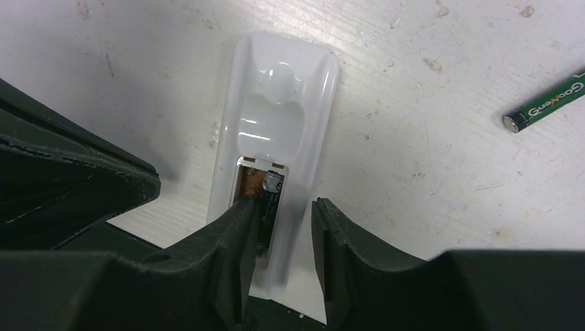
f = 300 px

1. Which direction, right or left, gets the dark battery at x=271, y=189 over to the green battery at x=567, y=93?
right
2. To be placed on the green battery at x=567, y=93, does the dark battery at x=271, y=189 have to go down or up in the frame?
up
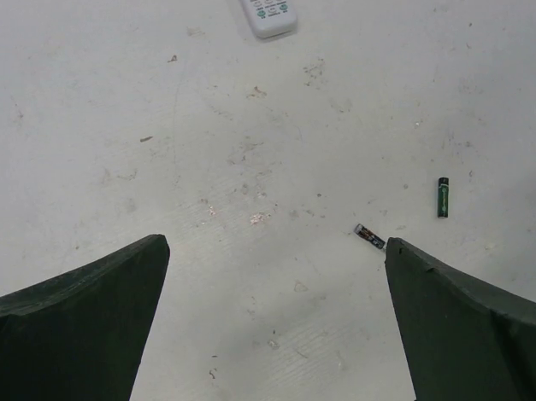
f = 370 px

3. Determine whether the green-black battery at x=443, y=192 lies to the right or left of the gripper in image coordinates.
right
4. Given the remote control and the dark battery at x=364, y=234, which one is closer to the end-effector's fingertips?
dark battery
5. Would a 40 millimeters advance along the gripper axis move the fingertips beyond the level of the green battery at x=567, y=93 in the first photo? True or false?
True.
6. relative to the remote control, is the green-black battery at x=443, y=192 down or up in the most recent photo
down
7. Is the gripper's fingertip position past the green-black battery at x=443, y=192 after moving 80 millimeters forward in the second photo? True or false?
False.
